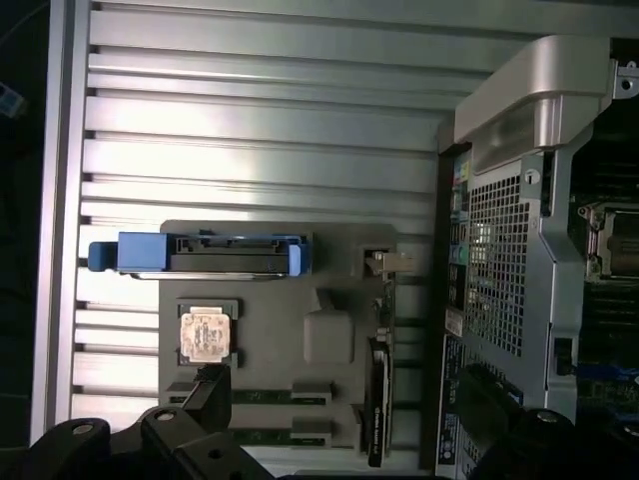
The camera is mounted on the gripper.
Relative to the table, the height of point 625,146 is 1.6 centimetres.
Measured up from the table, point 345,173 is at 0.0 centimetres.
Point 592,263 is 1.7 centimetres above the table.
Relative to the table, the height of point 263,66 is 0.0 centimetres.
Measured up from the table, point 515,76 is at 14.3 centimetres.
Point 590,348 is 1.5 centimetres above the table.
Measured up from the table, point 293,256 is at 16.3 centimetres.
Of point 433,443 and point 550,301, point 433,443 is lower.
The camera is 36.7 centimetres above the table.
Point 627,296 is 1.6 centimetres above the table.
